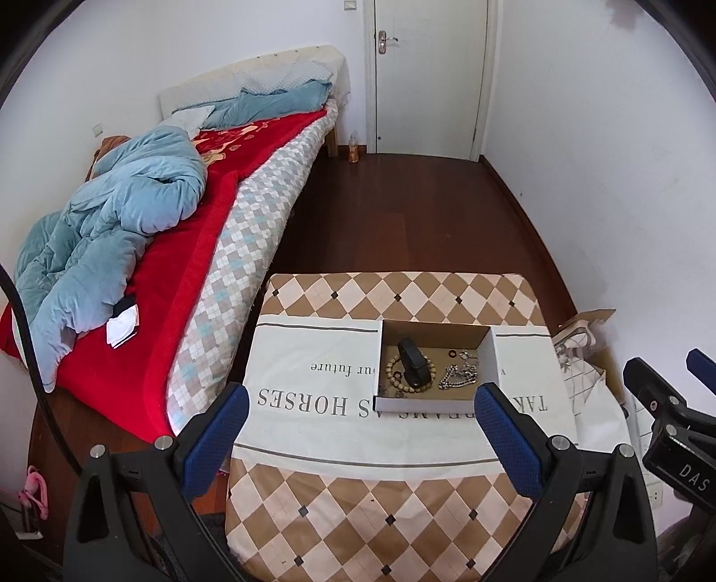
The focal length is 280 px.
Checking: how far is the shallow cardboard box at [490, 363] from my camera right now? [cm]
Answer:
~37.5 centimeters
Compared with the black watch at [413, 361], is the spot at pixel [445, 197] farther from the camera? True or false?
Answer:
true
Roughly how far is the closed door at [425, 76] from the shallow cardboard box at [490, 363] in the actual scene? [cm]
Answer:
~200.9 centimeters
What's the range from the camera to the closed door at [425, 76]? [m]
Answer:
~1.412 meters
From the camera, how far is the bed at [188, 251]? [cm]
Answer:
~54.2 centimeters
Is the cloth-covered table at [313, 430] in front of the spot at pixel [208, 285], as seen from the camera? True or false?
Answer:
true
